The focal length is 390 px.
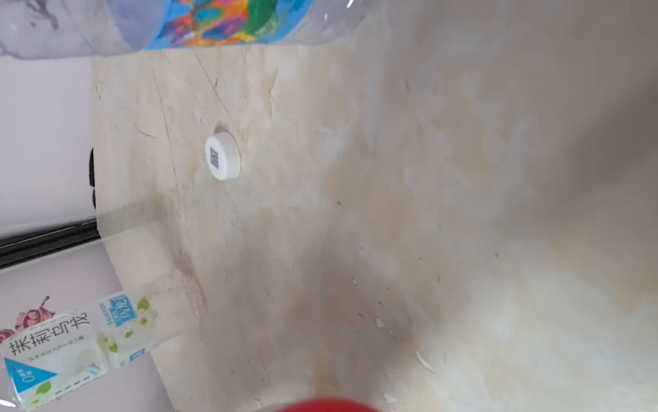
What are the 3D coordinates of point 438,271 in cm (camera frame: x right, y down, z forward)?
(4.5, 2.6, 16.6)

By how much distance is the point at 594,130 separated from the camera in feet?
0.379

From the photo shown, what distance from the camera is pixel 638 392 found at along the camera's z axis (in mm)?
120

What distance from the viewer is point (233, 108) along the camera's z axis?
10.20 inches

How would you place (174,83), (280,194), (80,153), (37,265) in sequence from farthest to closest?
(37,265), (80,153), (174,83), (280,194)

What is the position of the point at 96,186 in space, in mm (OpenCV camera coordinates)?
(-404, -30, 669)

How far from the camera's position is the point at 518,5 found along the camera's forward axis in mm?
123

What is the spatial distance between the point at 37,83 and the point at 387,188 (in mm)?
581

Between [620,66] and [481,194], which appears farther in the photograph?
[481,194]

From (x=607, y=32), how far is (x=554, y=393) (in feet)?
0.354

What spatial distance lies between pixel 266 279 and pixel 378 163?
0.145 metres

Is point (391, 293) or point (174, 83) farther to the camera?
point (174, 83)

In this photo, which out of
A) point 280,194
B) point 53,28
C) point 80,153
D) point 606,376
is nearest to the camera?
point 53,28

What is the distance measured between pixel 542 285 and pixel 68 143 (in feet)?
2.415

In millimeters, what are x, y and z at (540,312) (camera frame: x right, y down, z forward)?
(72, 35, 137)

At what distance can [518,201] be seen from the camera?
0.443ft

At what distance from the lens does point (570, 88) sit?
0.385 feet

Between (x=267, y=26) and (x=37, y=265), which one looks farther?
(x=37, y=265)

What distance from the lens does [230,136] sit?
0.269 metres

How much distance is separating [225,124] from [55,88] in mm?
440

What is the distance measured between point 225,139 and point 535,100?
193 millimetres

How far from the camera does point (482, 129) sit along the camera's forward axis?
0.456ft

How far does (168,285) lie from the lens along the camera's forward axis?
0.389m
